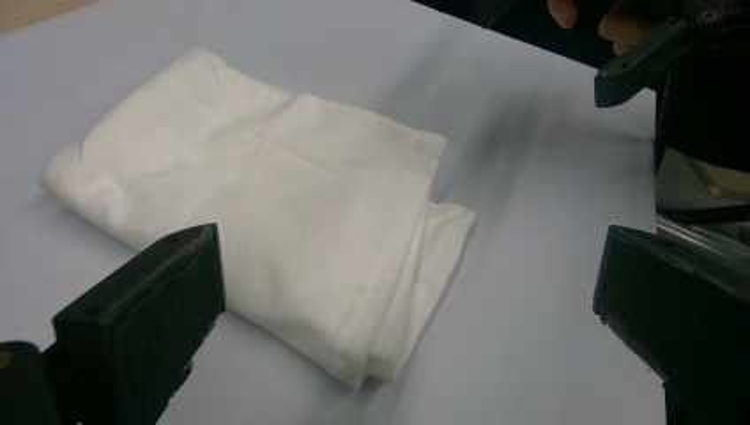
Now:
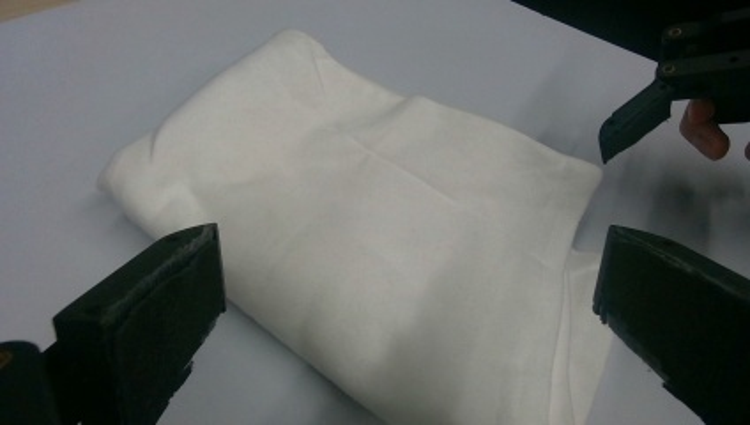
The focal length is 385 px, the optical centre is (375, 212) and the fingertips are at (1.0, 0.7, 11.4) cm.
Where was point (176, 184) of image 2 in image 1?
[103, 177]
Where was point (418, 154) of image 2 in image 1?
[301, 139]
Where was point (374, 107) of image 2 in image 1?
[267, 105]
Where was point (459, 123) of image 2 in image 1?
[334, 112]
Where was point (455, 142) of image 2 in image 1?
[331, 127]
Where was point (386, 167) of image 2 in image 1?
[276, 151]
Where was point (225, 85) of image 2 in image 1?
[140, 97]
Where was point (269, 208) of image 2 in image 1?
[179, 188]
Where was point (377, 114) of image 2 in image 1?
[270, 110]
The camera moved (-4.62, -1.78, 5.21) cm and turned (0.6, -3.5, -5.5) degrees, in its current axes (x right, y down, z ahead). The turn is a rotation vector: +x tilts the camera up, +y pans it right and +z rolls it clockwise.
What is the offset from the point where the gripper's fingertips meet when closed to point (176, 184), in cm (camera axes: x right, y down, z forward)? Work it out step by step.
Match in image 1: (103, 177)
Lens distortion: small
With the camera's turn undone = (103, 177) rotated by (-0.6, 3.5, 5.5) degrees = (141, 159)
Disparity in x = 141 - 176 = -35 px
Pixels from centre = 141 - 375 = -234 px
Depth = (focal length × move right - pixels from centre × move ahead) / disparity = (385 × (-4.62) - (-234) × 5.21) / (-35) = (-1778.7 - (-1219.14)) / (-35) = -559.56 / (-35) = 16.0 cm
Right of the camera = (x - centre x) × depth / focal length = (176 - 375) × 16.0 / 385 = -8.3 cm
Down from the camera = (y - centre y) × depth / focal length = (184 - 212) × 16.0 / 385 = -1.2 cm
Offset = (right, down, depth) - fingertips = (-8.3, -1.2, 16.0) - (1.0, 0.7, 11.4) = (-9.3, -1.9, 4.6) cm
Between the fingers? no
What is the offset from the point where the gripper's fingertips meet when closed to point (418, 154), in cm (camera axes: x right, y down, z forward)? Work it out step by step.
Match in image 1: (301, 139)
Lens distortion: small
With the camera's turn undone = (301, 139) rotated by (-0.6, 3.5, 5.5) degrees = (332, 138)
Disparity in x = 332 - 418 = -86 px
Pixels from centre = 332 - 375 = -43 px
Depth = (focal length × move right - pixels from centre × move ahead) / disparity = (385 × (-4.62) - (-43) × 5.21) / (-86) = (-1778.7 - (-224.03)) / (-86) = -1554.67 / (-86) = 18.1 cm
Right of the camera = (x - centre x) × depth / focal length = (418 - 375) × 18.1 / 385 = 2.0 cm
Down from the camera = (y - centre y) × depth / focal length = (154 - 212) × 18.1 / 385 = -2.7 cm
Offset = (right, down, depth) - fingertips = (2.0, -2.7, 18.1) - (1.0, 0.7, 11.4) = (1.0, -3.4, 6.7) cm
Between the fingers? no
